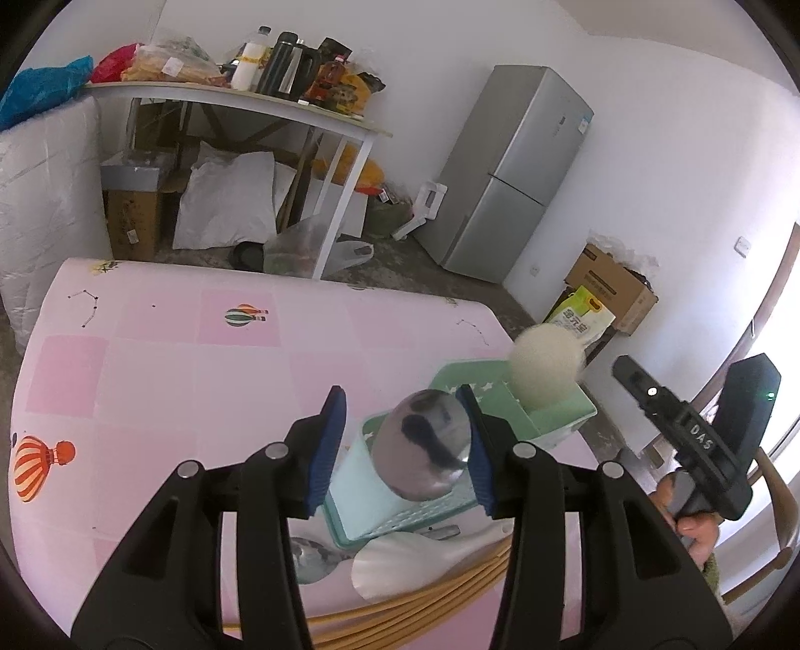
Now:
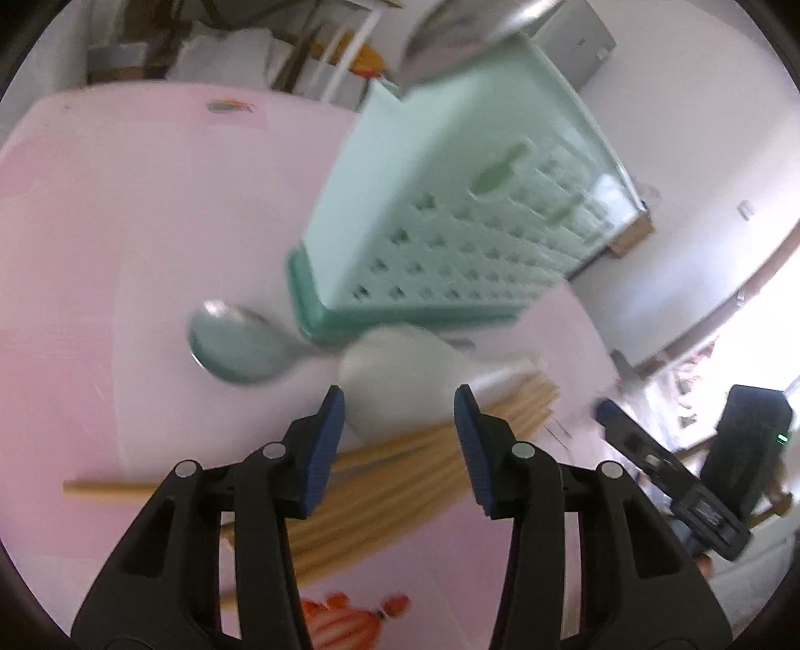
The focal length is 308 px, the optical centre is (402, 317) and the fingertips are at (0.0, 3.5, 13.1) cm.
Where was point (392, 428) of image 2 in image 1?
[389, 594]
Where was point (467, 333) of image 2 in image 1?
[456, 518]
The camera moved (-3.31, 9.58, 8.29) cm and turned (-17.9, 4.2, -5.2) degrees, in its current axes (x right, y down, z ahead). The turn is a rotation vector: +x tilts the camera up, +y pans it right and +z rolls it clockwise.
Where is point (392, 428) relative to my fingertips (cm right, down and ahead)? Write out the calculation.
In image 1: (389, 594)
Lens distortion: too large to triangulate
Depth by eye ≈ 13.5 cm
Right of the camera ≈ -0.5 cm
Down from the camera ≈ 5.1 cm
From the fingertips = (right, down, depth) - fingertips = (-0.5, 5.1, 13.5) - (0.0, 3.5, 13.1) = (-0.5, 1.6, 0.4) cm
Would the fingertips close on that exact spot? maybe
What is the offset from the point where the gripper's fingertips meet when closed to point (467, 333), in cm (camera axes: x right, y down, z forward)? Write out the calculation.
In image 1: (456, 518)
Lens distortion: too large to triangulate
Depth by eye ≈ 21.3 cm
Right of the camera = (x - centre x) * depth / focal length = (467 - 402) * 21.3 / 308 = 4.5 cm
Down from the camera = (y - centre y) * depth / focal length = (333 - 317) * 21.3 / 308 = 1.1 cm
From the fingertips = (right, down, depth) - fingertips = (4.5, 1.1, 21.3) - (0.0, 3.5, 13.1) = (4.5, -2.4, 8.2) cm
Would the fingertips close on that exact spot? no
